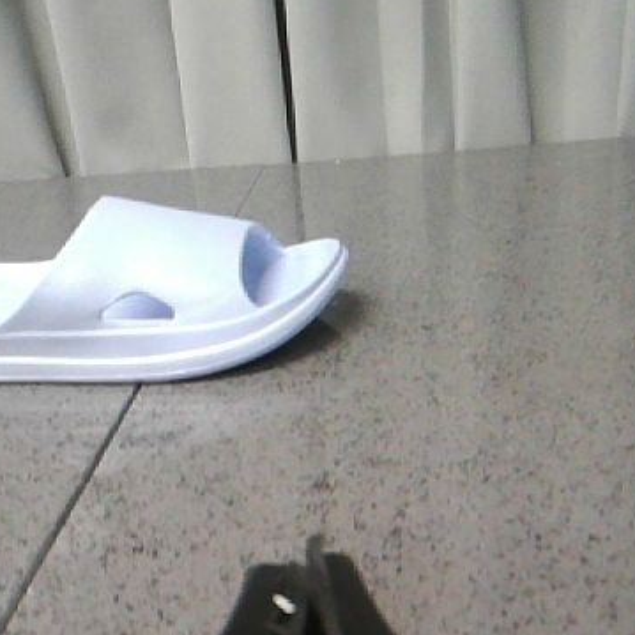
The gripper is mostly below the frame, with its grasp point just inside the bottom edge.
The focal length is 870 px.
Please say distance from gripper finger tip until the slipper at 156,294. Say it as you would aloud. twenty-seven centimetres
